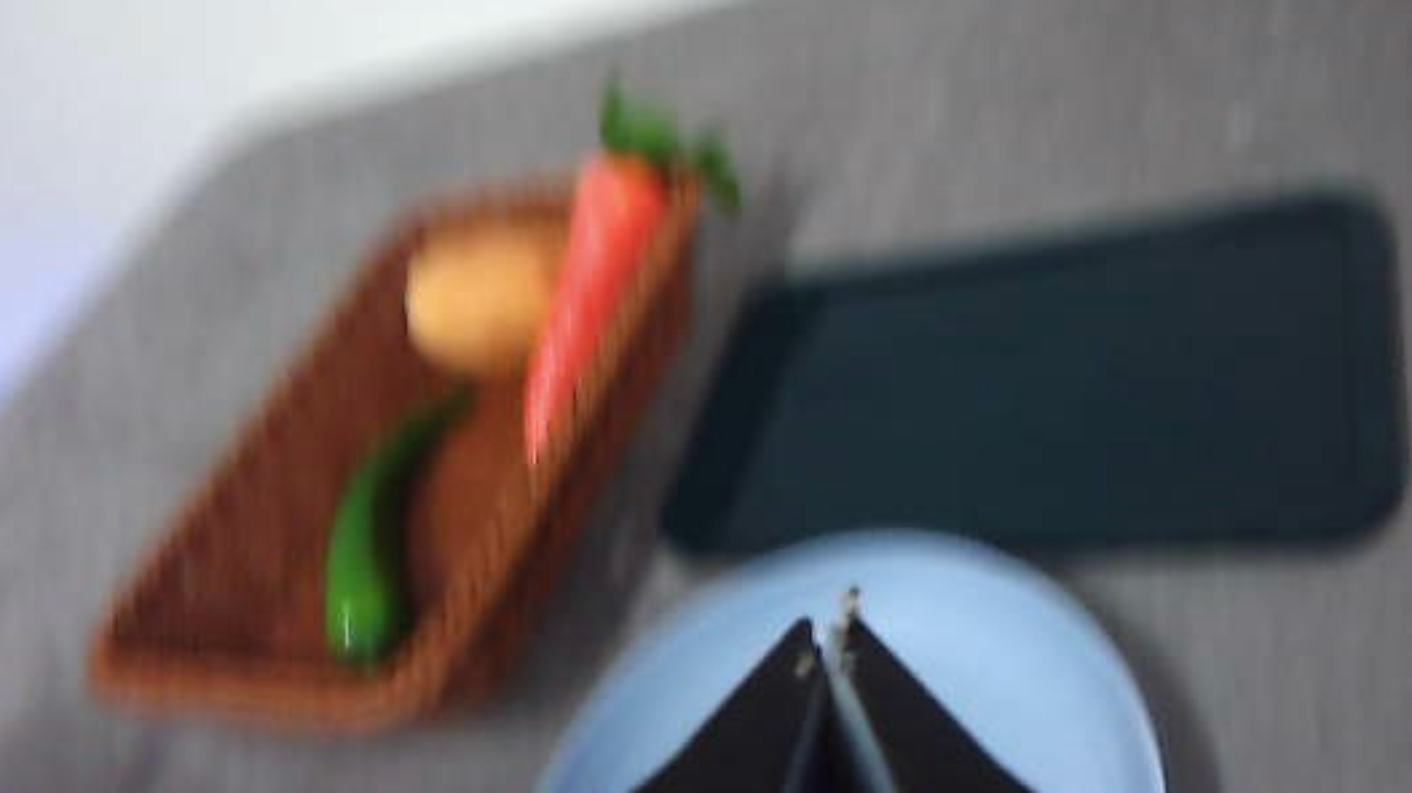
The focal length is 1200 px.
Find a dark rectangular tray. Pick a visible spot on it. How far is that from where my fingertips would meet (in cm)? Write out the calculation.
Where the fingertips would meet: at (837, 706), depth ≈ 12.3 cm
Dark rectangular tray: at (1075, 381), depth ≈ 44.2 cm
Forward = object depth - fingertip depth = 44.2 - 12.3 = 31.9 cm
Right of the fingertips ≈ 9.0 cm
Down from the fingertips ≈ -4.2 cm
Distance = √(forward² + right² + down²) = √(31.9² + 9.0² + (-4.2)²) = 33.4 cm
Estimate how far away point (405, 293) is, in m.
0.598
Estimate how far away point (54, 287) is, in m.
1.198
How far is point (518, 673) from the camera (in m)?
0.467
